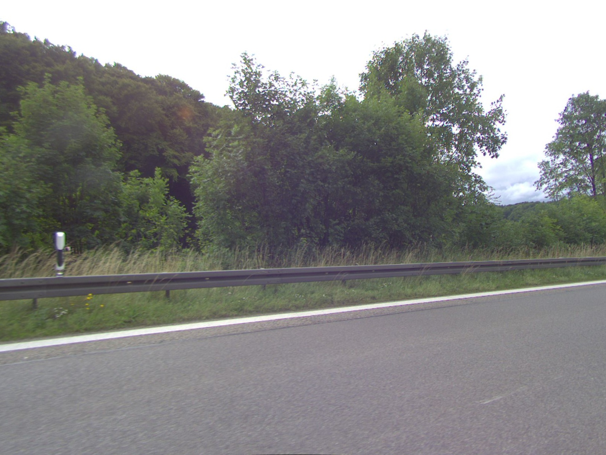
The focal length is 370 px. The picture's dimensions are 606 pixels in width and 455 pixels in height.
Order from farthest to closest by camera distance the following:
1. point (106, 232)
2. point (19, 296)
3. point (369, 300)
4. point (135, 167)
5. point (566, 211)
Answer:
point (566, 211), point (135, 167), point (106, 232), point (369, 300), point (19, 296)

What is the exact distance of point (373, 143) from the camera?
11.9m

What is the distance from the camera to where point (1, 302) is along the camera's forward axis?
19.1 ft

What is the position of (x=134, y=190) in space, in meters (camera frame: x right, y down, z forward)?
(-7.15, -1.51, 15.68)

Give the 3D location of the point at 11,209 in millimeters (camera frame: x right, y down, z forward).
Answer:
(-9314, -563, 11783)

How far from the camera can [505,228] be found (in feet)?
53.8

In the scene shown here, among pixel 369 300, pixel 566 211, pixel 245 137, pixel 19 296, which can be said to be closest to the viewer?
pixel 19 296

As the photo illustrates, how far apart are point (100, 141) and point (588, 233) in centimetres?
2229

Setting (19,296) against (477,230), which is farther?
(477,230)

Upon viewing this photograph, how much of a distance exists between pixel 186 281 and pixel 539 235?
1636cm

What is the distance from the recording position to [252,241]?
999 cm

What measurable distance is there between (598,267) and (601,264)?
1.44m

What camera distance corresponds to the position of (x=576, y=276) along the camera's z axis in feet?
41.7

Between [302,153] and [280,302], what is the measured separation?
494 centimetres

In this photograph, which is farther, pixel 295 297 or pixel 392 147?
pixel 392 147

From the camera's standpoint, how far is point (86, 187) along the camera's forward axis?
14942 millimetres

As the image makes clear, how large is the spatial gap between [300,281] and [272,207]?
2.42 meters

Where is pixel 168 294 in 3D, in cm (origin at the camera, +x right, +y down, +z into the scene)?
(-249, 120, 687)

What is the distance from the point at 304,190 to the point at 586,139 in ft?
158

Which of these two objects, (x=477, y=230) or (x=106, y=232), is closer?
(x=106, y=232)

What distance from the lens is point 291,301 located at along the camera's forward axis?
7.29 m

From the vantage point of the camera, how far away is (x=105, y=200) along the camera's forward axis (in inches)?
482

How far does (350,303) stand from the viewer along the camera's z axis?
752 centimetres
